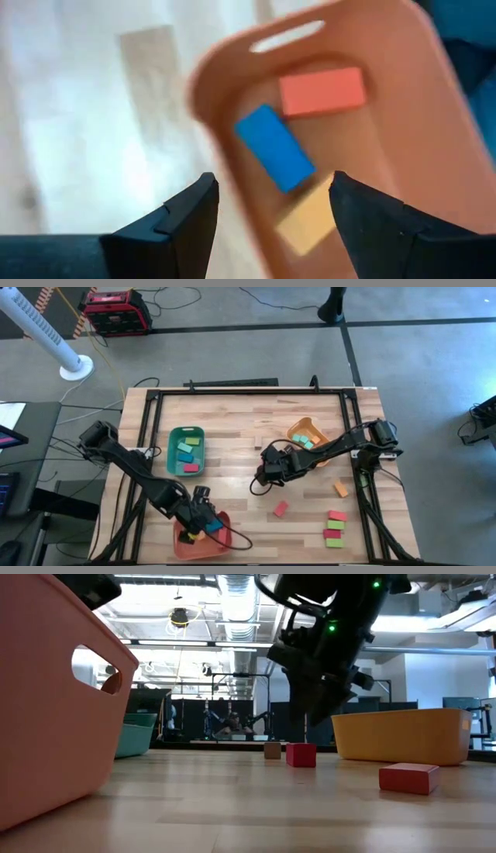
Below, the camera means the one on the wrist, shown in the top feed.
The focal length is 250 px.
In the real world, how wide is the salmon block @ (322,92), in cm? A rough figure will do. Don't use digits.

Three centimetres

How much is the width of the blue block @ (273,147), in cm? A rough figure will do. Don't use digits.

Three centimetres

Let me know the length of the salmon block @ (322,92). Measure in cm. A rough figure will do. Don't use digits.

Six centimetres

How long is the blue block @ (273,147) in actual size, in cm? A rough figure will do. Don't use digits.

Six centimetres

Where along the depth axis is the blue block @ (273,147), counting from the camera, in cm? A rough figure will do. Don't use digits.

Eighteen centimetres

